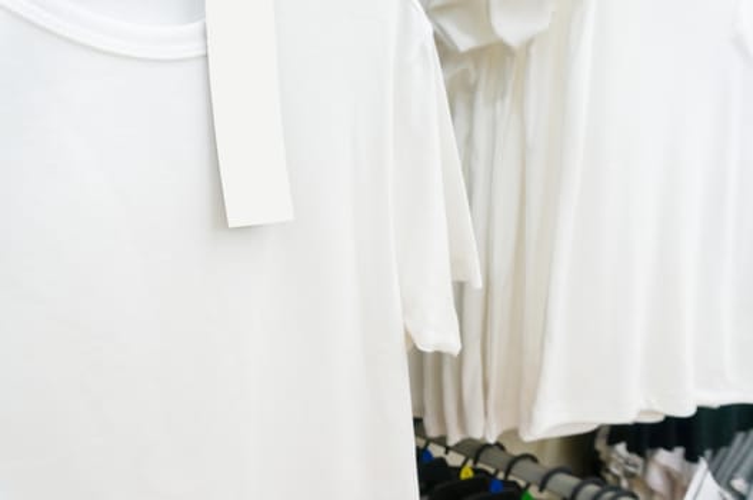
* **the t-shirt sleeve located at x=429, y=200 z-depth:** 47.5 cm
